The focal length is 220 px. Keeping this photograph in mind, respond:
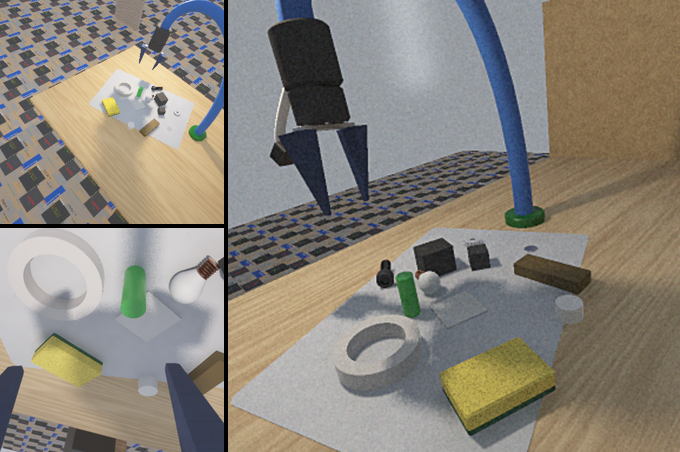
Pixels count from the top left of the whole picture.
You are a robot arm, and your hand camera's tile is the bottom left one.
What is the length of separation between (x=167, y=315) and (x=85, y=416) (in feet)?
1.252

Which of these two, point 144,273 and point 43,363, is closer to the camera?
point 144,273

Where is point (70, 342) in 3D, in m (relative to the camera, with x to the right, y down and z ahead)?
(-0.069, 0.004, 0.369)

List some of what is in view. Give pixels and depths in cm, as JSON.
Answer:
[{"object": "sponge", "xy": [67, 361], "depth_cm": 36.5}, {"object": "tile", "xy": [151, 319], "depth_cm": 31.4}, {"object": "cylinder", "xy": [134, 293], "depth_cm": 22.2}, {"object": "bulb", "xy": [192, 282], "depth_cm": 23.8}, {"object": "block", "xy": [214, 371], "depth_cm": 35.6}]

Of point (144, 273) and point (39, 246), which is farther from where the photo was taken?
point (144, 273)

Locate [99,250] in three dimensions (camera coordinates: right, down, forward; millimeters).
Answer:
(-15, -102, 253)

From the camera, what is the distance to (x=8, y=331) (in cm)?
36.6

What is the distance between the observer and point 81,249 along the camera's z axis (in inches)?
9.16

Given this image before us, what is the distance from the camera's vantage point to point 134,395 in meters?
0.474

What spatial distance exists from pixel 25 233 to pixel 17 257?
0.029 m

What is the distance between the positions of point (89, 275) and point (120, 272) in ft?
0.135

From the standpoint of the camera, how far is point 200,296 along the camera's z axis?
0.931 ft

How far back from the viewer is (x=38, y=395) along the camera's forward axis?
0.516 metres

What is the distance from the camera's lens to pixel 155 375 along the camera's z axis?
1.355 ft

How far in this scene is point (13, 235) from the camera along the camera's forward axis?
0.820 ft

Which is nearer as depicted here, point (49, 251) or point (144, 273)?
point (49, 251)

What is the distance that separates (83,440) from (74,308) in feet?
5.186

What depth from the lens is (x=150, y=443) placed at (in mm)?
661
